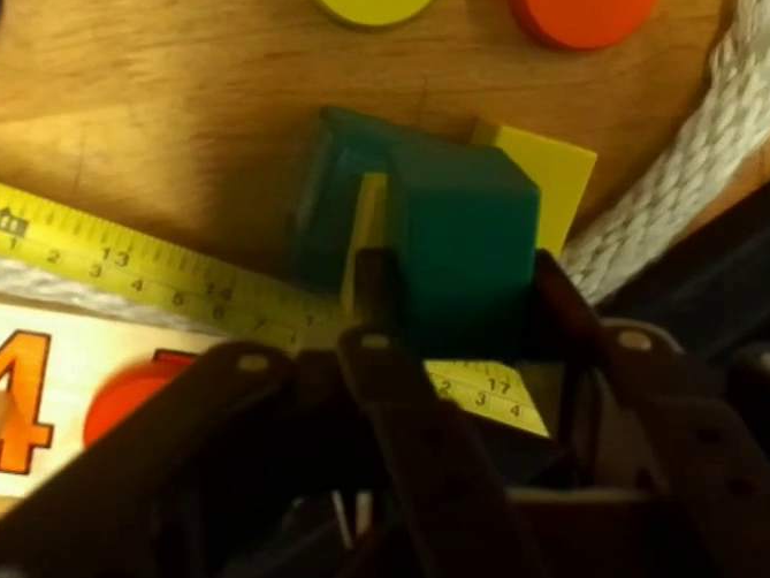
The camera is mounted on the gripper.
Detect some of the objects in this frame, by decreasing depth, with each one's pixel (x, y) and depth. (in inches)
- yellow block: [562, 172], 8.3 in
- yellow block: [368, 232], 7.1 in

